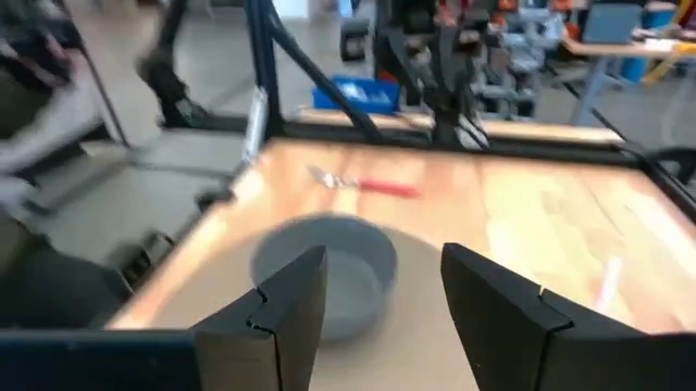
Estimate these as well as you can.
> The red-handled utensil at (x=364, y=186) — depth? Tell me briefly.
Approximately 0.63m.
> The point at (x=119, y=131) — depth? Tell me briefly.
Approximately 2.99m.
> The point at (x=125, y=322) — depth? Tell me briefly.
Approximately 0.39m.
> The point at (x=39, y=190) — depth? Tell me briefly.
Approximately 2.38m.
> The point at (x=36, y=153) — depth? Tell me briefly.
Approximately 2.28m.
> The point at (x=647, y=121) — depth? Tell me briefly.
Approximately 3.09m.
